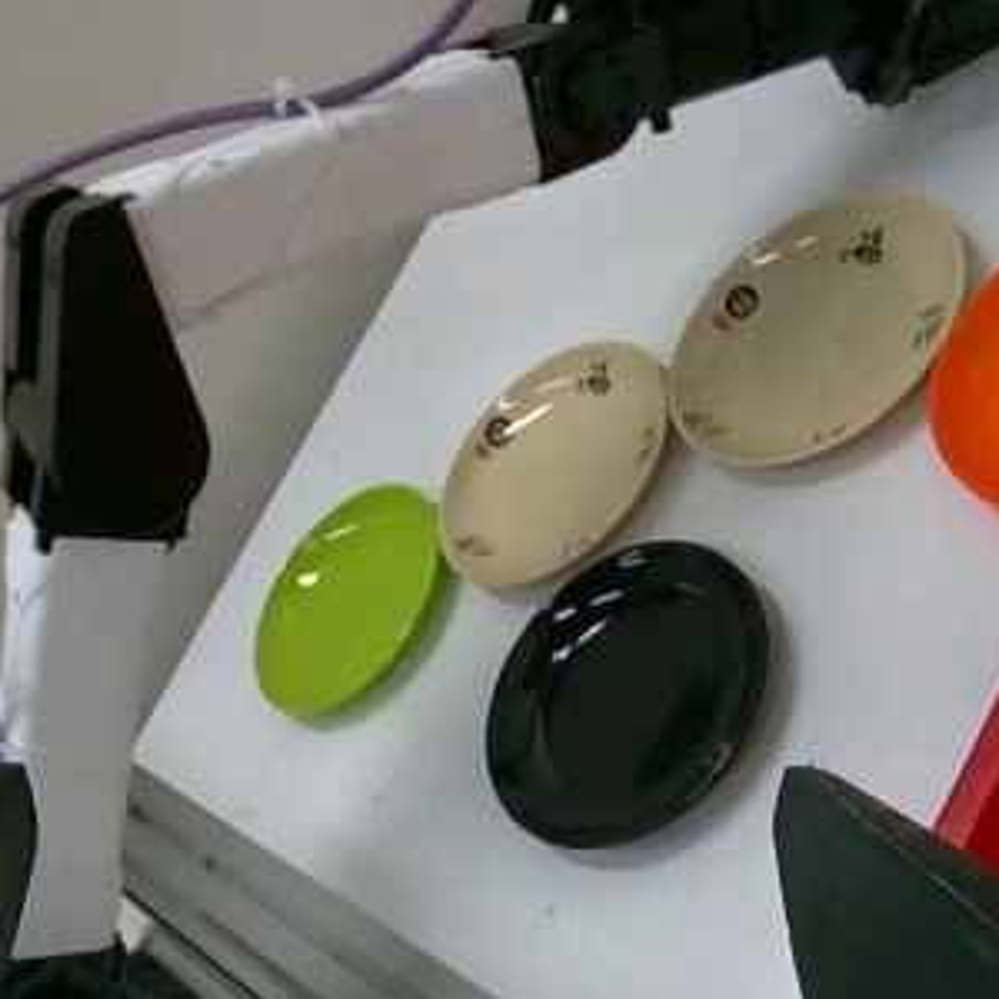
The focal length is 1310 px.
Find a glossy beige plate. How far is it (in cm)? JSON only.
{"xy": [814, 334], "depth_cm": 62.0}
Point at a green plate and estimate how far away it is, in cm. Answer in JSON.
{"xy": [347, 604], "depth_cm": 77.6}
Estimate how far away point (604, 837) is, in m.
0.55
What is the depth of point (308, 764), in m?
0.74
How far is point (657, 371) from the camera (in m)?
0.68
